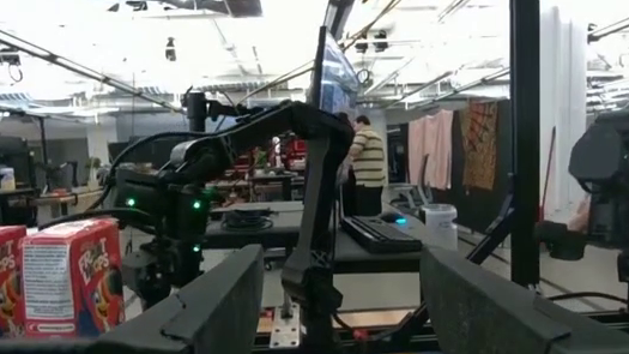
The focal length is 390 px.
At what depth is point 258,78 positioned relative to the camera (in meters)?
5.25

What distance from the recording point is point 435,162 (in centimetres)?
517.7

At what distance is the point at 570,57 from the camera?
3760 mm

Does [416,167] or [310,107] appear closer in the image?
[310,107]

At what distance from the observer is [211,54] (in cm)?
503.8

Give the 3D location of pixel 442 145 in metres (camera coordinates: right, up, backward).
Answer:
(1.660, 0.401, -5.079)

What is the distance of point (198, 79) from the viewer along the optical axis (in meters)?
5.20

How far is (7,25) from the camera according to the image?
11.417 feet

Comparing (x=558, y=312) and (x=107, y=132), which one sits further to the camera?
(x=107, y=132)

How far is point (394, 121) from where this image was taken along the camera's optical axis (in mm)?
5611

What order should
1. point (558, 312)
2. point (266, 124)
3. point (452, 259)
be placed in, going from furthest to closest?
point (266, 124)
point (452, 259)
point (558, 312)

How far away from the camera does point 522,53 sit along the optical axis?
0.63 metres

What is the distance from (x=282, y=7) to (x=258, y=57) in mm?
1185

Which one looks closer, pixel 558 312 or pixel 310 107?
pixel 558 312

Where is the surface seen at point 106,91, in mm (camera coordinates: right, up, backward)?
(-2771, 1129, -5125)

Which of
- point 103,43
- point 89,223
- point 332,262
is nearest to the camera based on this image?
point 89,223

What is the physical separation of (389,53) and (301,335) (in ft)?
16.43

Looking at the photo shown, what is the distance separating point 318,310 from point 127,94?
5409 millimetres

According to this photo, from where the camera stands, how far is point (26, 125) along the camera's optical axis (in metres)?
4.84

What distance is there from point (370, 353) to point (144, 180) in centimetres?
45.5

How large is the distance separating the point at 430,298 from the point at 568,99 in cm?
446.9

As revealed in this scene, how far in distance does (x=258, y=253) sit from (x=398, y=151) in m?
5.75

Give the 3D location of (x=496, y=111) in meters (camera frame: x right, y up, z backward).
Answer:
(1.767, 0.638, -3.812)
